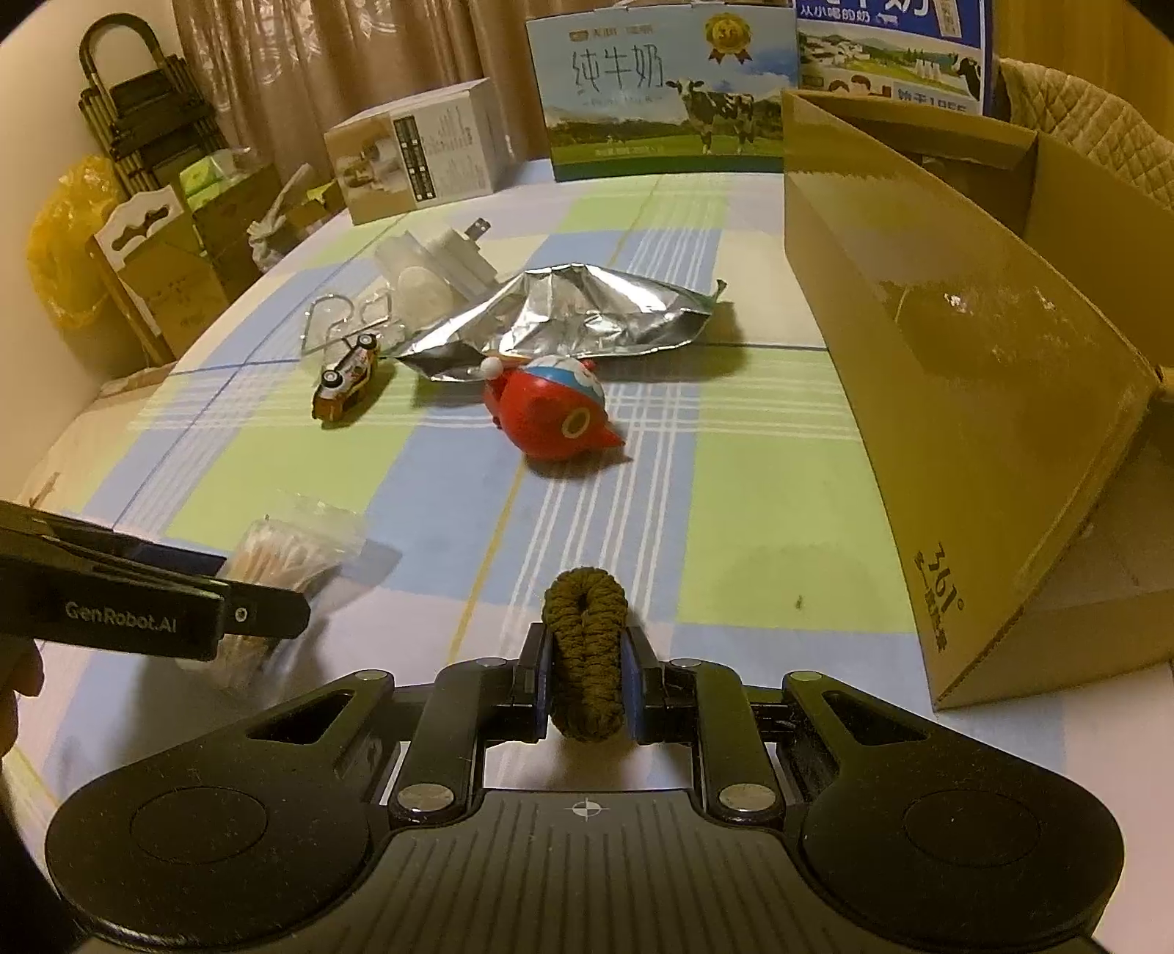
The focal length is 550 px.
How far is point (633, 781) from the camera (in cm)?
14.9
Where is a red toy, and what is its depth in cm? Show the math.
Pixel: (548, 402)
Edges: (552, 357), (552, 459)
Size in the image = 459 - 357 = 102 px
Physical size ~ 4.2 cm
Distance from the camera = focal length * physical size / size in the image = 550 * 4.2 / 102 = 22.6 cm
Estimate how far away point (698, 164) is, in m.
0.49
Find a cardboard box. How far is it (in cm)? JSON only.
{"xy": [434, 147], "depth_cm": 49.0}
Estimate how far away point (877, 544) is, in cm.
18.9
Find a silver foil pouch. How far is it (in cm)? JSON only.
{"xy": [564, 310], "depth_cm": 27.6}
